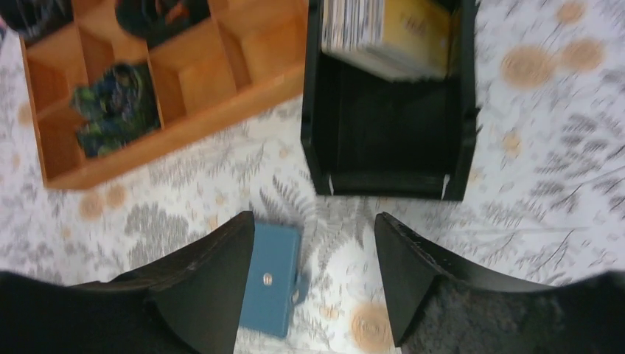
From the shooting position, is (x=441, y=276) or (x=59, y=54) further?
(x=59, y=54)

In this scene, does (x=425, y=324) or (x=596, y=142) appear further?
(x=596, y=142)

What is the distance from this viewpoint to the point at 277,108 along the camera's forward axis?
1.093 feet

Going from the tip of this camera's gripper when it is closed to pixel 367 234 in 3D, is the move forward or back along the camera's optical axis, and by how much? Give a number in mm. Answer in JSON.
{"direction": "forward", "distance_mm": 147}

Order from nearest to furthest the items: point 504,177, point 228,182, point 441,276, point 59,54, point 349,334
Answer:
point 441,276
point 504,177
point 349,334
point 228,182
point 59,54

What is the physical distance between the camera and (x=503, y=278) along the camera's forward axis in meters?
0.07

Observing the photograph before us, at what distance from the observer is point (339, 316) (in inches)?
11.72

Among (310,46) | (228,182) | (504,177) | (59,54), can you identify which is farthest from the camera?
(59,54)

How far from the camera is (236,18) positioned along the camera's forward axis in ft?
1.03

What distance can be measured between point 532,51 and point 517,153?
0.293 ft

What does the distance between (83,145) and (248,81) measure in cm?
18.9

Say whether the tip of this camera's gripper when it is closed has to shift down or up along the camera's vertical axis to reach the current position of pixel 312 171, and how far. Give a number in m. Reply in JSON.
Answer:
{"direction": "up", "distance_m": 0.026}

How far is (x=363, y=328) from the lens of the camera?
291 millimetres

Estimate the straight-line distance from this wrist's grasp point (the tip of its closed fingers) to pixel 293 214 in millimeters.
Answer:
172

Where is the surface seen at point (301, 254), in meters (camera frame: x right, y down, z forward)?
(-0.013, 0.072, 0.313)

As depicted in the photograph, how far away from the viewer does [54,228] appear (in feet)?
1.35

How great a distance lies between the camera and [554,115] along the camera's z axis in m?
0.26

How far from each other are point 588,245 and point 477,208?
0.08 metres

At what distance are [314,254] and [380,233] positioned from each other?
184mm

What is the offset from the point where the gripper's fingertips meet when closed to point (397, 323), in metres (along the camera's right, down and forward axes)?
(0.029, 0.030, -0.042)

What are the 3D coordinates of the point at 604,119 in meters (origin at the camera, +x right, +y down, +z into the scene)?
(0.230, -0.049, 0.251)

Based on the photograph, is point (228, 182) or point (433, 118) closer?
point (433, 118)

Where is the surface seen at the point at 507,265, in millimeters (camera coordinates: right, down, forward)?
(159, 70, 262)

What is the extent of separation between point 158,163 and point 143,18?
153 mm

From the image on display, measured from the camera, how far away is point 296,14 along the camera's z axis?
328mm

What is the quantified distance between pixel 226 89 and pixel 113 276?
25.9cm

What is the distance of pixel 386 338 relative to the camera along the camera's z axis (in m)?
0.28
